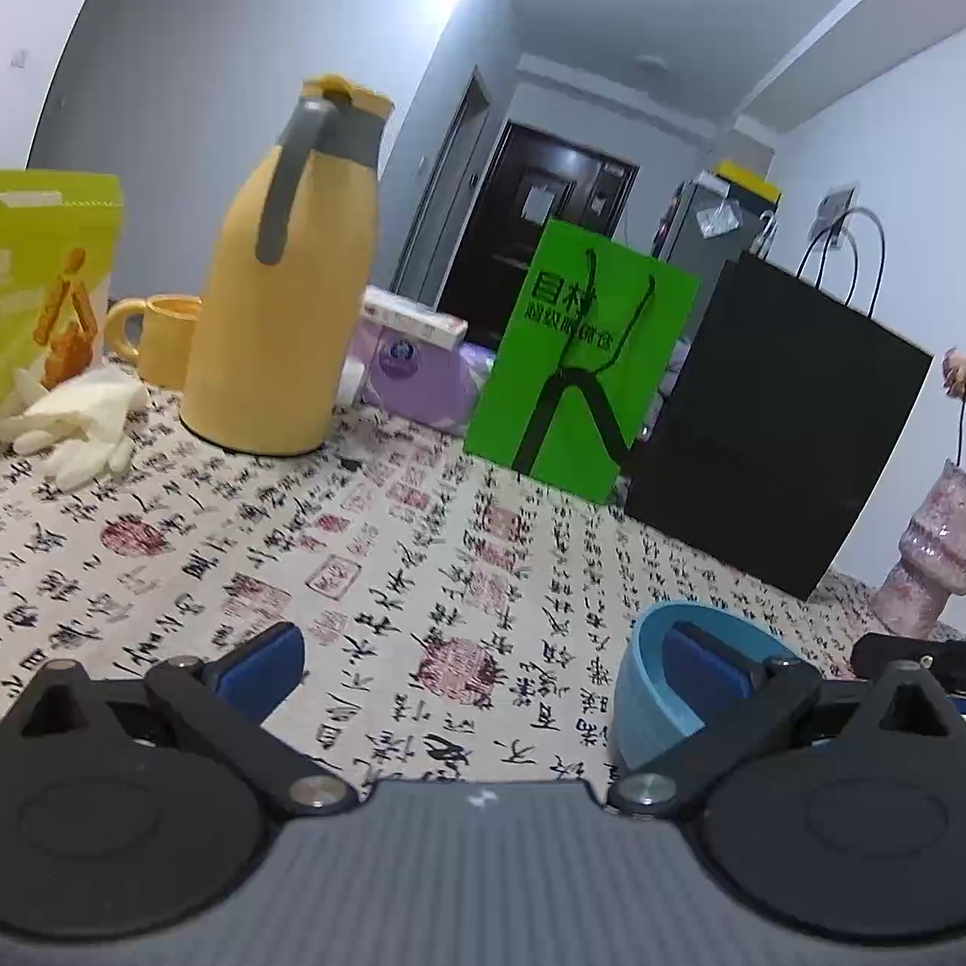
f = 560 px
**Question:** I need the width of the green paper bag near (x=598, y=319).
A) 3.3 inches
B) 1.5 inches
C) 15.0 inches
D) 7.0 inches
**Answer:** D

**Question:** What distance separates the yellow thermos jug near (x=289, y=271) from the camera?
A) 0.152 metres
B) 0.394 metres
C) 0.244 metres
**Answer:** B

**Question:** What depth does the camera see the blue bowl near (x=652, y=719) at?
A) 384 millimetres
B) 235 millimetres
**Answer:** B

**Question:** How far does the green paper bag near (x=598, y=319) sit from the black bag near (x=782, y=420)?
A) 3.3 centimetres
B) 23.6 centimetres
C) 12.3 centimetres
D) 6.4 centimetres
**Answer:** B

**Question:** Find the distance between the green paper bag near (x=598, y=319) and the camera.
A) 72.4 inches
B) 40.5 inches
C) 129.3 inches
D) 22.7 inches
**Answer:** D

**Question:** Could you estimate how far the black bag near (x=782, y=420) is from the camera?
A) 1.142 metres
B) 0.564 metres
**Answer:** B

